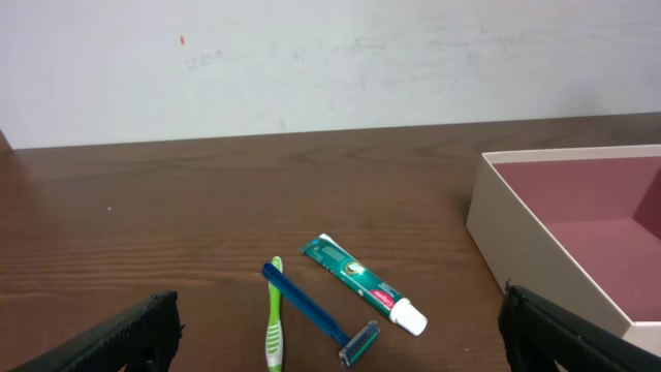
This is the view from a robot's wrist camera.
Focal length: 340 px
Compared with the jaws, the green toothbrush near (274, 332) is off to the left.
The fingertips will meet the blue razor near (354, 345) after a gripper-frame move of two centimetres right, fourteen centimetres down and ten centimetres forward.
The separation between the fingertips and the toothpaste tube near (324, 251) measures twenty-four centimetres.
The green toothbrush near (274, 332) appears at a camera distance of twenty-five centimetres.
